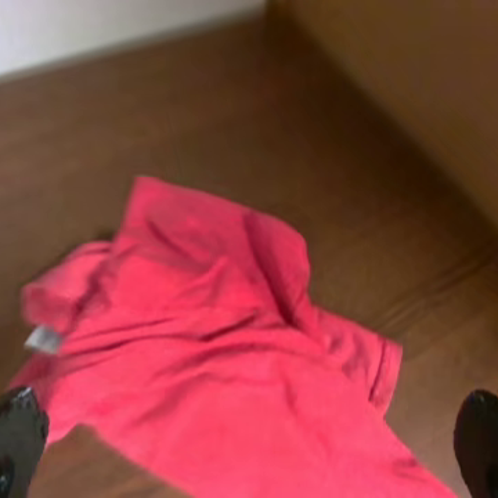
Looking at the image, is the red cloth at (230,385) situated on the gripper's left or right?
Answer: left
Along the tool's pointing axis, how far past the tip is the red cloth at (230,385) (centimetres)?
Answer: 17.1 cm
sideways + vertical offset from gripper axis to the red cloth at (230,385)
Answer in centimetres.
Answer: 1.4 cm left; 14.4 cm down
